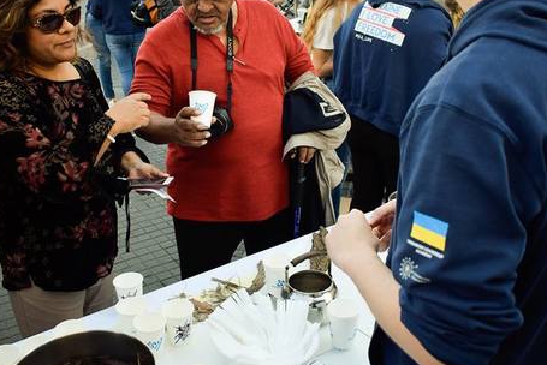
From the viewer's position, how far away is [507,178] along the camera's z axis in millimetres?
799

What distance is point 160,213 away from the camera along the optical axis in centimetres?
483

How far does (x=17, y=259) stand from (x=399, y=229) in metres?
1.64

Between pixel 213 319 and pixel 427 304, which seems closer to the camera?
pixel 427 304

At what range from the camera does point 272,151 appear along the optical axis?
2.56 metres

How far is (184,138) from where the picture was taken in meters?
2.24

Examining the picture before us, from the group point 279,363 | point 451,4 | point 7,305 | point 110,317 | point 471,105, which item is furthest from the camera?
point 451,4

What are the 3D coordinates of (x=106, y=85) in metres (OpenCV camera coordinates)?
(-2.14, -1.24, 7.21)

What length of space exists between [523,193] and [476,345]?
0.23 metres

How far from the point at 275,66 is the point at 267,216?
68 centimetres

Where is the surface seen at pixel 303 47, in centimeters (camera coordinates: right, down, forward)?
(15, -66, 276)

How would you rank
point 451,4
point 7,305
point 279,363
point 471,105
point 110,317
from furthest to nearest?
point 451,4 > point 7,305 > point 110,317 > point 279,363 > point 471,105

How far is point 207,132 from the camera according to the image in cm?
224

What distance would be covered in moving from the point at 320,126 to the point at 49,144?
116cm

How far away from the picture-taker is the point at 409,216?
2.87 feet

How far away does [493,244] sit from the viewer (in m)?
0.81

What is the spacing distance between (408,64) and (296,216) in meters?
1.13

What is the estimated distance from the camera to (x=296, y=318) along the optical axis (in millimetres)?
1626

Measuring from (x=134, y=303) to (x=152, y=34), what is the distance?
1.21 m

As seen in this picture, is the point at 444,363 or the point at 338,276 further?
the point at 338,276

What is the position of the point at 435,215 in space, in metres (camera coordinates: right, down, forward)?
(0.23, 0.05, 0.83)

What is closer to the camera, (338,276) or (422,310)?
(422,310)

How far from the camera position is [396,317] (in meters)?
0.97
